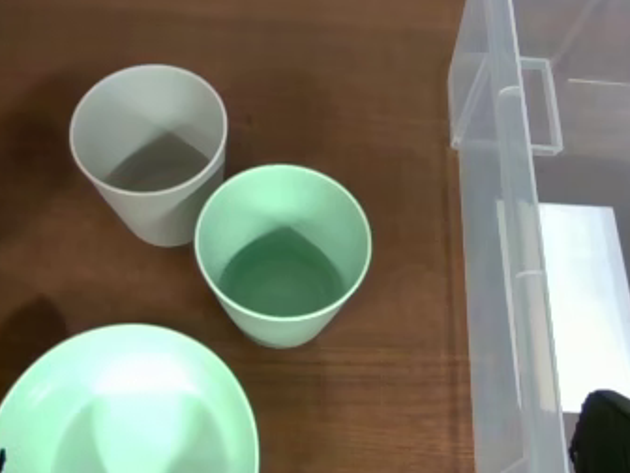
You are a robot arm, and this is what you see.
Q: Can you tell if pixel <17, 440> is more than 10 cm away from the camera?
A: Yes
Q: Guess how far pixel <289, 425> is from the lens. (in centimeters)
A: 31.9 cm
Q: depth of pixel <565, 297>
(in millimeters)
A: 355 mm
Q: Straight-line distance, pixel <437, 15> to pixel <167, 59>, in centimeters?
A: 20.2 cm
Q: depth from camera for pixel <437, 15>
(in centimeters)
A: 45.1 cm
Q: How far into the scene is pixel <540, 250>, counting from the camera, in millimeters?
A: 210 mm
